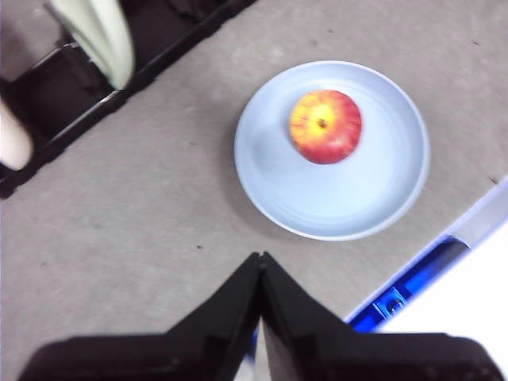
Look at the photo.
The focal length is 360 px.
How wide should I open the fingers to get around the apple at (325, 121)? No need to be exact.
Looks like 70 millimetres.
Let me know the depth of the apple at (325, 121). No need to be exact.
Somewhere near 348 millimetres.
